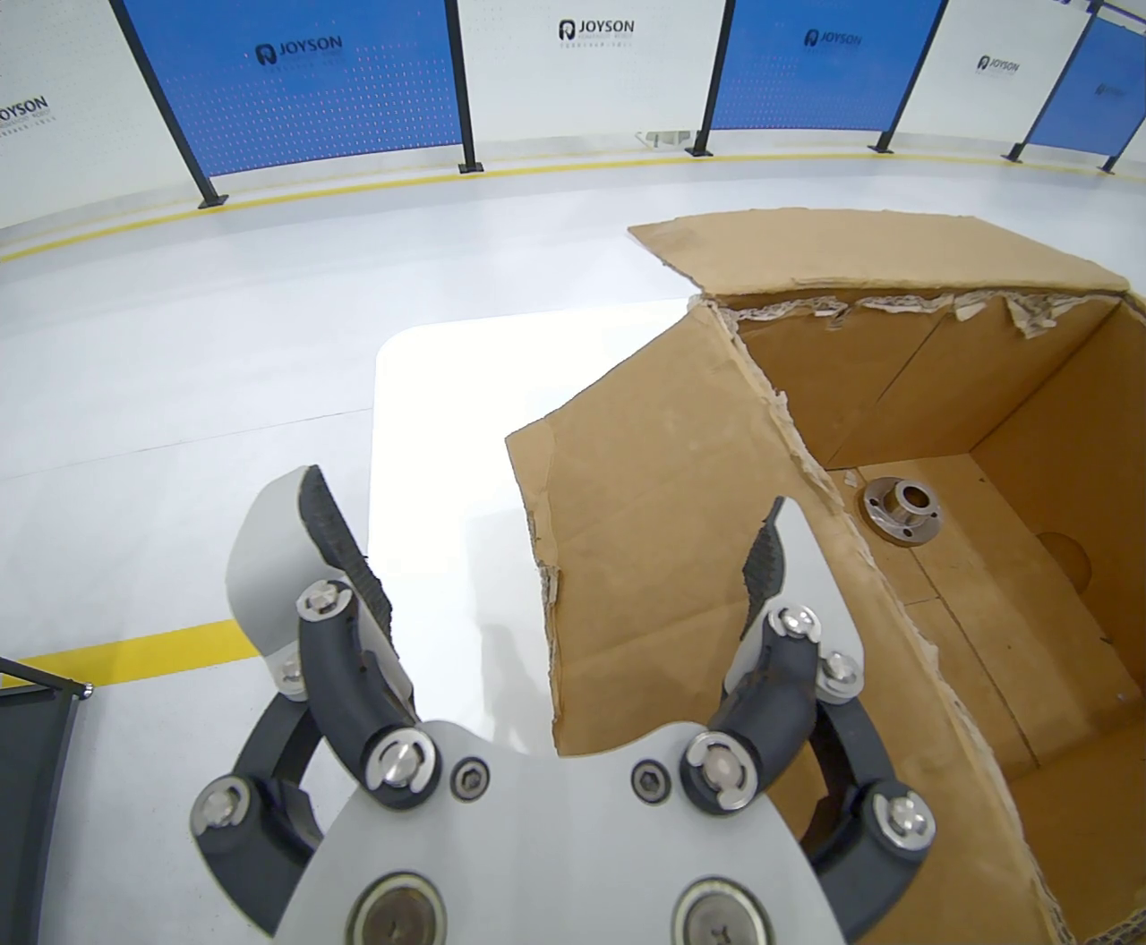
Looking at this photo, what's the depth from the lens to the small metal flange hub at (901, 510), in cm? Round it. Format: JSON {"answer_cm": 30}
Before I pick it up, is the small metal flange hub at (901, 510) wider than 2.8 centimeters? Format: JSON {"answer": true}
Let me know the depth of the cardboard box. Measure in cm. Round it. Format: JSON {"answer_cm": 26}
